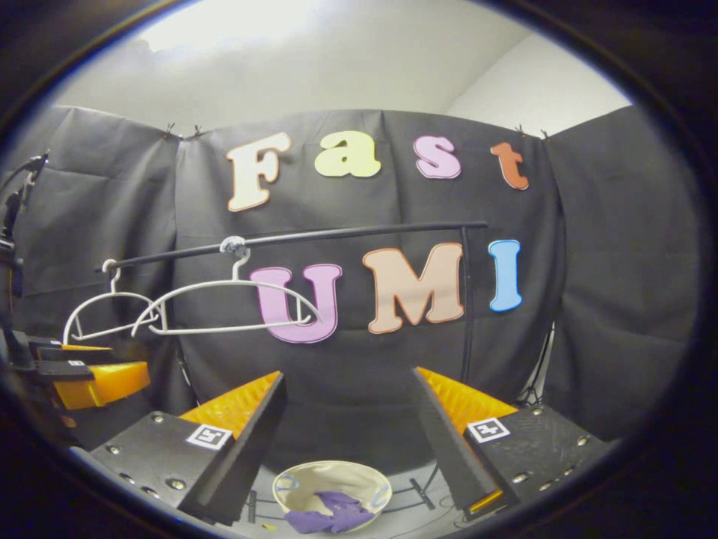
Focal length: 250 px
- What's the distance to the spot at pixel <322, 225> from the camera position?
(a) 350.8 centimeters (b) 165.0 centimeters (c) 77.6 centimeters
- c
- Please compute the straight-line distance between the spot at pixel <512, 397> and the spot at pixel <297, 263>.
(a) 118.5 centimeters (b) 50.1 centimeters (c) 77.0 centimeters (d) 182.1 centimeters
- a
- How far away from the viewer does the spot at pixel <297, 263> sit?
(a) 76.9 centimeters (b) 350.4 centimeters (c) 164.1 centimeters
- a
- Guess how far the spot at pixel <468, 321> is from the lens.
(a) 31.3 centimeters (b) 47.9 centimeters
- b
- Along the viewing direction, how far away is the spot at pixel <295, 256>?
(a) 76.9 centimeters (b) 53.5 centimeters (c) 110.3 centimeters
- a
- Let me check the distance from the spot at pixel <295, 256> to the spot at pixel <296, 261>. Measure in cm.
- 2.0 centimeters
